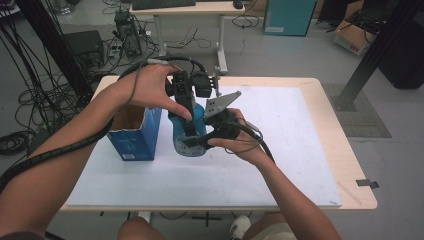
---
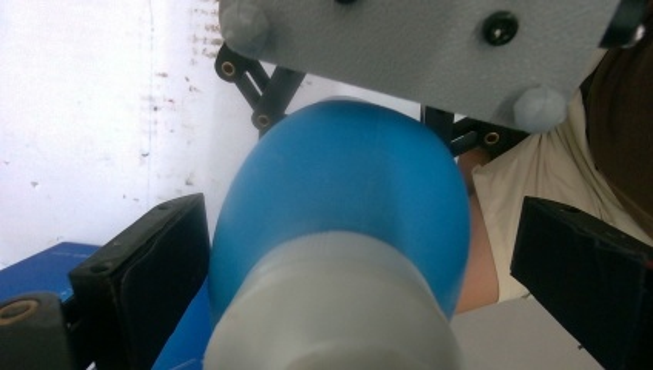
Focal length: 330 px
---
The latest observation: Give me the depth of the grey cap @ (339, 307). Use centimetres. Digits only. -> 4.9
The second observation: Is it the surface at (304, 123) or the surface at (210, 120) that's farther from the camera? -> surface at (210, 120)
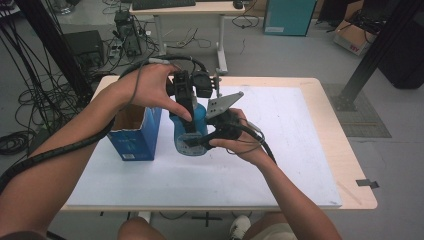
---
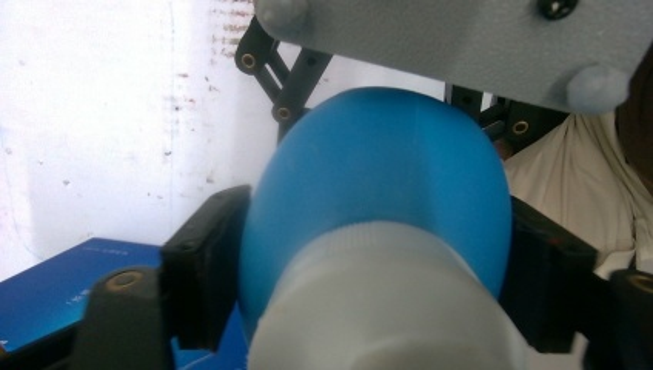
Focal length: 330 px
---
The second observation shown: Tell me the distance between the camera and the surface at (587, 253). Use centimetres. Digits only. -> 6.6
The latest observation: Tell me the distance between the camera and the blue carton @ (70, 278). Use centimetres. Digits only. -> 28.7
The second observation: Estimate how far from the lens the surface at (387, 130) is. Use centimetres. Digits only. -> 8.5
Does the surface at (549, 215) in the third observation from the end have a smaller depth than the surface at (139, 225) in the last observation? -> yes
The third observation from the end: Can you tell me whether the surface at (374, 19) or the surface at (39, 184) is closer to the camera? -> surface at (374, 19)
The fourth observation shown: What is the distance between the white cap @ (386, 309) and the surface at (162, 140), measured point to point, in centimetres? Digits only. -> 33.7
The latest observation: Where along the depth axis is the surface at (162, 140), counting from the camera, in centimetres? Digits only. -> 33.2
